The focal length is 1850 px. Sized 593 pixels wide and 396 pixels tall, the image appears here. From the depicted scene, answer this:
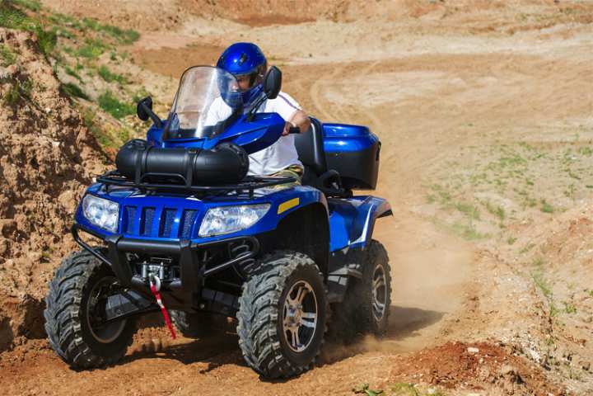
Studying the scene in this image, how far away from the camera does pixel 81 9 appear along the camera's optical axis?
71.1 meters

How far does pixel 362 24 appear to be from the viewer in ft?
238

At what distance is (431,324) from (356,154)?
2.43 m

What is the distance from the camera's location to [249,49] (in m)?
12.8

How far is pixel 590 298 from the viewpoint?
18.4 m

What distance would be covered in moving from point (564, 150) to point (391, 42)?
31285mm

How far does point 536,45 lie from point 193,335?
49.2 m

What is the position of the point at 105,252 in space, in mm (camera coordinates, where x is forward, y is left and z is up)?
(11984, 1234, -354)

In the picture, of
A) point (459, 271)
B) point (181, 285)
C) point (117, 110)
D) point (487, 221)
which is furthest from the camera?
point (117, 110)

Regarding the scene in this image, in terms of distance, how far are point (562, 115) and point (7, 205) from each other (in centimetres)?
2775

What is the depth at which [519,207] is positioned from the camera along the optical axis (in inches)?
1066

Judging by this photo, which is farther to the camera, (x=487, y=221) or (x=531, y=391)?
(x=487, y=221)

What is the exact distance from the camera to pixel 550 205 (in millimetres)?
27047

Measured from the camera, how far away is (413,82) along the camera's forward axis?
50.8m

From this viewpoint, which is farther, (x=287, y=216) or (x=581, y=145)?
(x=581, y=145)

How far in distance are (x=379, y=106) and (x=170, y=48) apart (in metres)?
17.1

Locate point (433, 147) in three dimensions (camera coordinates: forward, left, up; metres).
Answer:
(36.72, -2.72, 1.00)

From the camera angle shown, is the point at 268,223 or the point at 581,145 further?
the point at 581,145

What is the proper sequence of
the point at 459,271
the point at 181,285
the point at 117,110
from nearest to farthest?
the point at 181,285
the point at 459,271
the point at 117,110

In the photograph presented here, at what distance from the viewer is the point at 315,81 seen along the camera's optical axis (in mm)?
52125

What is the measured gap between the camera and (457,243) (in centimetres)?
2439

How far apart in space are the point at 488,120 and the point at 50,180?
2571 cm

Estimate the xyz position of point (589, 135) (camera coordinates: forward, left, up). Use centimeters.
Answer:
(3687, -583, 124)
